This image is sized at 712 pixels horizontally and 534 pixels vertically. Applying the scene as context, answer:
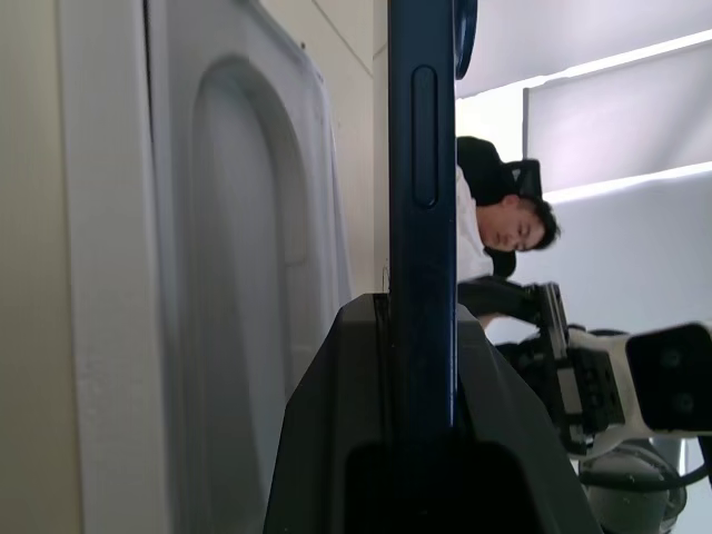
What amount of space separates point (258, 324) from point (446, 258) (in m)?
0.10

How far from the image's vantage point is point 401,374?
6.0 cm

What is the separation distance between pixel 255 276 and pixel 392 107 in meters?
0.10

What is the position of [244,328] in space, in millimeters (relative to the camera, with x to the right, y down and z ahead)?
(-35, 19, 137)

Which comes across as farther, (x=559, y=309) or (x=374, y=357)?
(x=559, y=309)

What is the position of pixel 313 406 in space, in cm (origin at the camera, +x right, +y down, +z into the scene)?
(-0.6, 2.1, 6.6)

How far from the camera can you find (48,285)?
8.6cm

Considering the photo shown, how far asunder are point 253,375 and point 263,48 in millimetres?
127

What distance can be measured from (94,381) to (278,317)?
7.7cm

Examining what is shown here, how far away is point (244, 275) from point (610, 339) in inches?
6.68

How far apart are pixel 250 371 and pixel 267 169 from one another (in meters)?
0.08

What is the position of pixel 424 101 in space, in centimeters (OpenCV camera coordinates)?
(1.0, -2.4, 6.2)

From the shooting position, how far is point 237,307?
0.14 metres

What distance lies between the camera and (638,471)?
10.12 inches

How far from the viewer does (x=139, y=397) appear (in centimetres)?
9.2

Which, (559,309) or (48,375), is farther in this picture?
(559,309)

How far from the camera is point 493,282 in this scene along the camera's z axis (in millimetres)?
196

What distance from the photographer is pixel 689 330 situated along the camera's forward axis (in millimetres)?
184

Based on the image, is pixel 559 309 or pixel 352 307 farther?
pixel 559 309

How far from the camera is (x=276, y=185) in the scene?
6.94 inches

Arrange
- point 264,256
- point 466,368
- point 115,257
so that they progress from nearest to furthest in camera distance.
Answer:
point 466,368 < point 115,257 < point 264,256

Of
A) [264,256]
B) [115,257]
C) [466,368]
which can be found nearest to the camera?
[466,368]

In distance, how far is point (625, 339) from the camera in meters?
0.20
